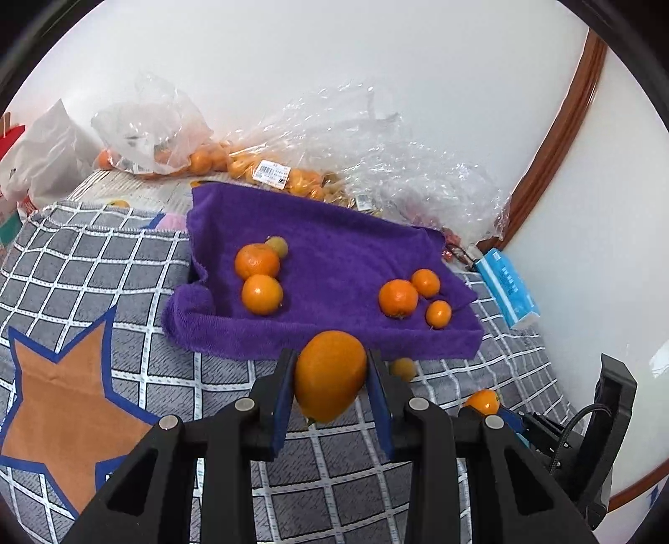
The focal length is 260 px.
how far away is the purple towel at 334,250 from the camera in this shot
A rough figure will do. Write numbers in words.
thirty-three centimetres
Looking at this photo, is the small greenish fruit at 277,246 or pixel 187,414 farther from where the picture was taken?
the small greenish fruit at 277,246
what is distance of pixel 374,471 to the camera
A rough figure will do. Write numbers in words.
fifteen centimetres
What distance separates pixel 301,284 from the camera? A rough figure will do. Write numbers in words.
twenty-six centimetres
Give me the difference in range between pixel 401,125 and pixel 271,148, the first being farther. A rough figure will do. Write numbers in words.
six centimetres
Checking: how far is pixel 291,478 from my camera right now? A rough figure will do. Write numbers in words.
thirteen centimetres
